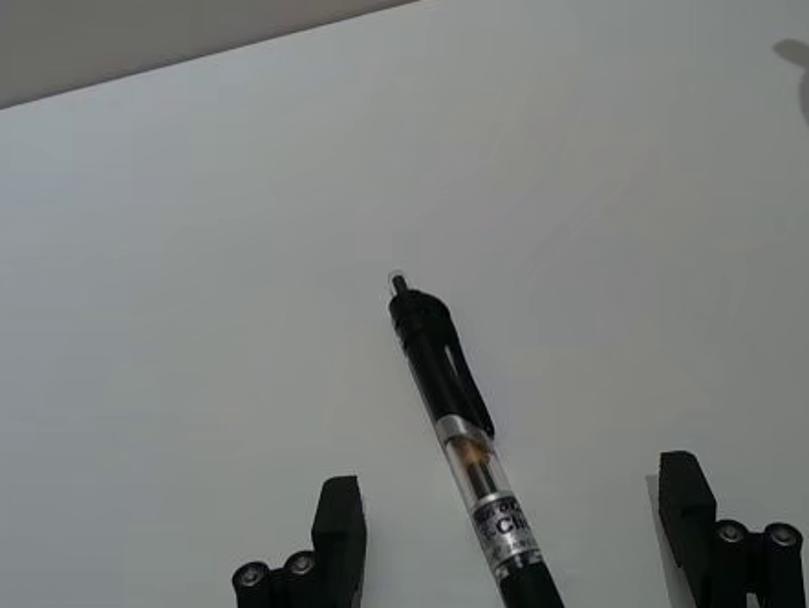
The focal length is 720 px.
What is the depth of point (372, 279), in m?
0.23
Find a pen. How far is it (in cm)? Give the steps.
Location: (462, 420)
Edge pixels: (450, 466), (493, 449)
Span in pixels = √((493 − 450)² + (466 − 449)²) = 46 px
True span ≈ 1.1 cm
Distance = focal length × true span ÷ span in pixels = 720 × 1.1 ÷ 46 = 17.2 cm
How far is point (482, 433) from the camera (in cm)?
18.3
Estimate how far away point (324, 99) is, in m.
0.28
